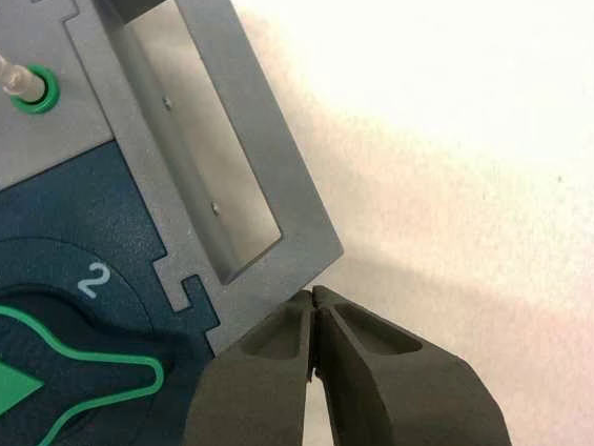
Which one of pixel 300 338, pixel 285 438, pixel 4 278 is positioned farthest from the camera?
pixel 4 278

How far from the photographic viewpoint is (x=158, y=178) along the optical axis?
13.0 cm

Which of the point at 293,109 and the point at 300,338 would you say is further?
the point at 293,109

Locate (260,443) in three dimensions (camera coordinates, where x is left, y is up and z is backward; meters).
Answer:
(0.006, -0.034, -0.069)

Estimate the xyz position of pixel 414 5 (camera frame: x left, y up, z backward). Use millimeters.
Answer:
(-55, 101, -209)

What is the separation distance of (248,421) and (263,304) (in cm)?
6.2

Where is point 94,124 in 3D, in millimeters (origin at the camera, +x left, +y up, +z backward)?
(59, 29, -129)

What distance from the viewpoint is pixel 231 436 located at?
0.069 metres

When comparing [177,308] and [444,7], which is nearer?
[177,308]

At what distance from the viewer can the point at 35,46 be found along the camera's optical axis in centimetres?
12.7

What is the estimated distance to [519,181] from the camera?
8.17 inches

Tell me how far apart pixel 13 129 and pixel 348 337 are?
11.2 centimetres

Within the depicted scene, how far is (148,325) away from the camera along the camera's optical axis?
131mm

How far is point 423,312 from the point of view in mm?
206

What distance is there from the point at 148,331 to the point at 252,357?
5.7 centimetres

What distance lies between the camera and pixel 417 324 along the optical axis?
0.677ft

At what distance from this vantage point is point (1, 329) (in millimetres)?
123

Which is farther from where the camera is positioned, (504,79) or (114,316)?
(504,79)

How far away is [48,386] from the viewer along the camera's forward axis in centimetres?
12.3

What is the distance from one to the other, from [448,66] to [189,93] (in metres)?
0.119

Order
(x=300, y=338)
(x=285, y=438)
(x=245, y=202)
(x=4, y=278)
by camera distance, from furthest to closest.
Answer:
(x=245, y=202), (x=4, y=278), (x=300, y=338), (x=285, y=438)

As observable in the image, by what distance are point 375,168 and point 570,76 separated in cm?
9.9

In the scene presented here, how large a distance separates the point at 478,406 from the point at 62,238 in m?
0.116
